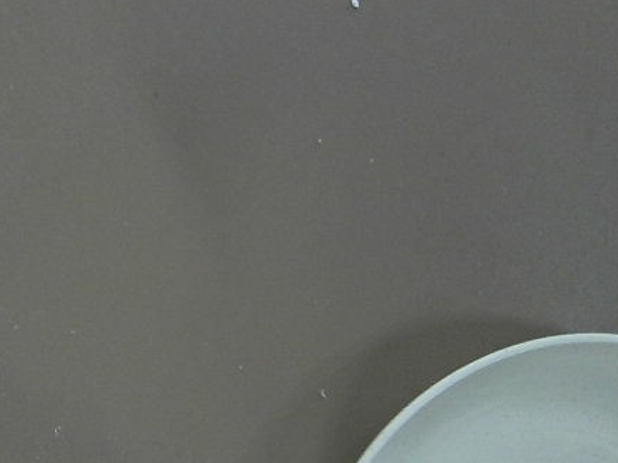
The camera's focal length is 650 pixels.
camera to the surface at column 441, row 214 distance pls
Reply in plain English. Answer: 0.246 metres or so.
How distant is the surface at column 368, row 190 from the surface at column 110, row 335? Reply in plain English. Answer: Around 0.105 metres.
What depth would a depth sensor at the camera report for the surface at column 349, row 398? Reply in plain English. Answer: Roughly 0.238 metres.
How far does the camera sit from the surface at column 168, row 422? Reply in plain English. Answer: It's 0.223 metres away.
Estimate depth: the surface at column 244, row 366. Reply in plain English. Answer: The camera is 0.230 metres from the surface at column 244, row 366.
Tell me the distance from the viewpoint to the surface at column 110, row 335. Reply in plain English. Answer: Roughly 0.220 metres.
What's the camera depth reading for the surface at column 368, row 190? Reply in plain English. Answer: That's 0.240 metres.
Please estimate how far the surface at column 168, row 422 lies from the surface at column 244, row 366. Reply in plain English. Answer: Roughly 0.033 metres.
